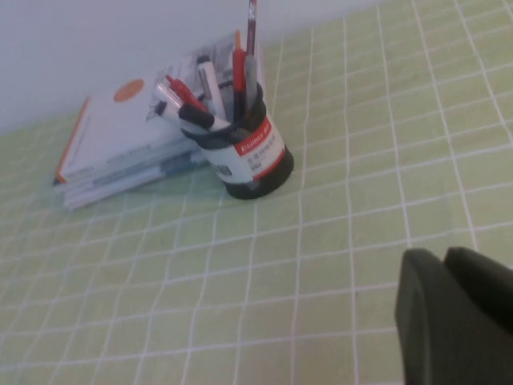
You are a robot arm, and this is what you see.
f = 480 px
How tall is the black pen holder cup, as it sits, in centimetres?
9.0
